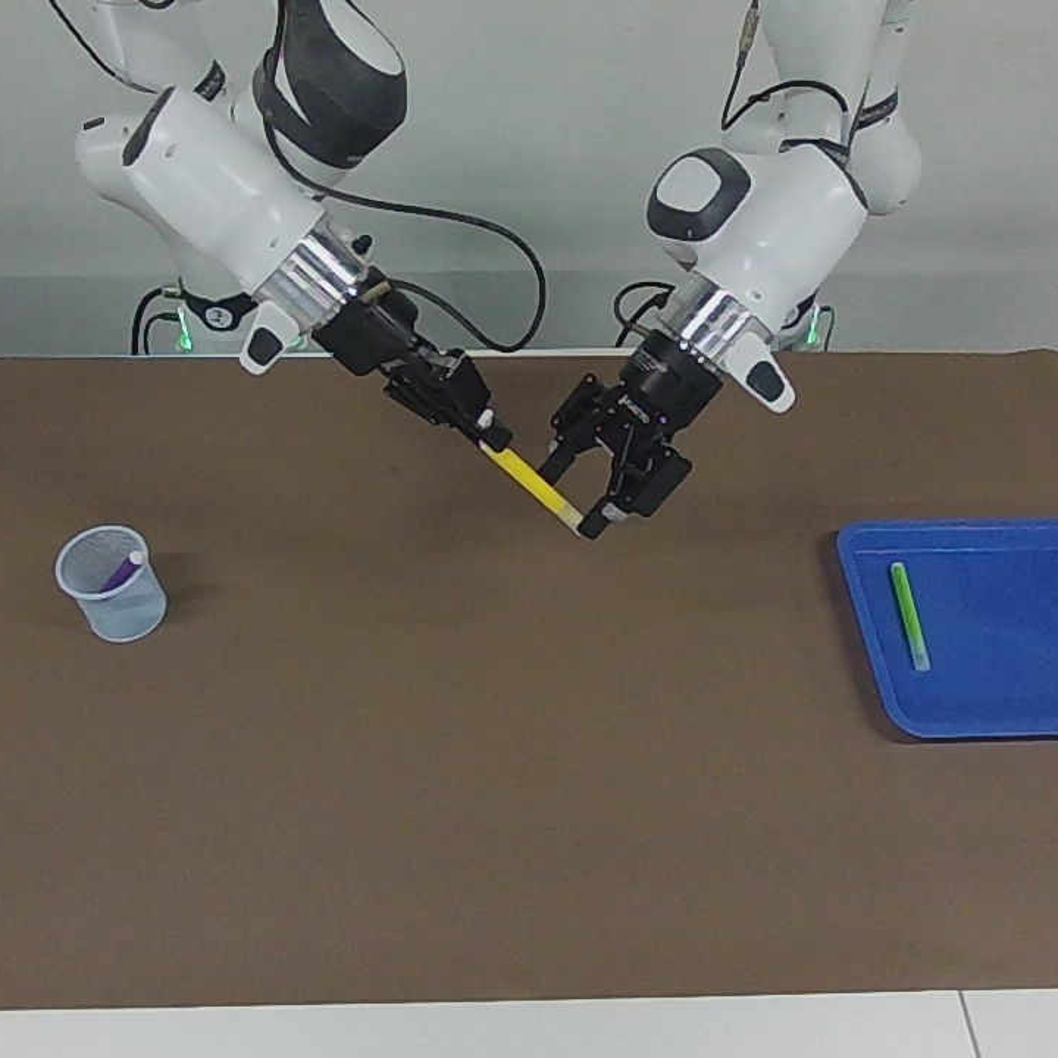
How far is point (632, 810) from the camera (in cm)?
88.2
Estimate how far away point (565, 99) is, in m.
1.615
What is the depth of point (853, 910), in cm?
83.0
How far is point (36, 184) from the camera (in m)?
1.691
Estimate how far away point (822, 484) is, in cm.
111.6
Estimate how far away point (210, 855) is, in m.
0.849
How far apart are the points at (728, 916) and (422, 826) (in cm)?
29.5
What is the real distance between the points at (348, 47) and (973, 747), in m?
0.860
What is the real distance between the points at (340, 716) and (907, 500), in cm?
72.2
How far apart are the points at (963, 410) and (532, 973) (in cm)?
89.6
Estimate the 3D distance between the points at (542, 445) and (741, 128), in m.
0.477
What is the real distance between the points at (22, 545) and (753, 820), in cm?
86.1
